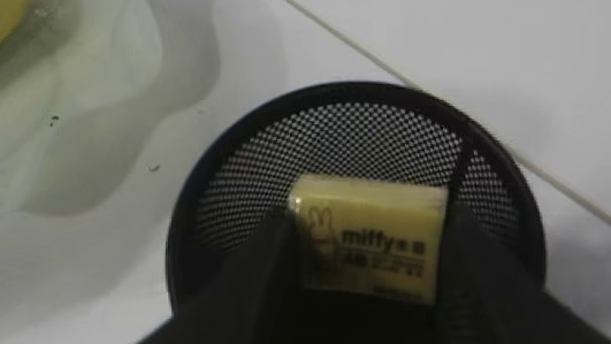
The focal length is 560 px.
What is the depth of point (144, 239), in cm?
23.0
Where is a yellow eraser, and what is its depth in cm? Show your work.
Position in the image: (371, 237)
Edges: (356, 293), (370, 181)
Span in pixels = sqrt((370 - 356)**2 + (293 - 181)**2) = 113 px
Real span ~ 2.3 cm
Depth = focal length * real span / span in pixels = 560 * 2.3 / 113 = 11.4 cm
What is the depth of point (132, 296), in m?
0.217
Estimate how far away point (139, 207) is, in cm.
23.8
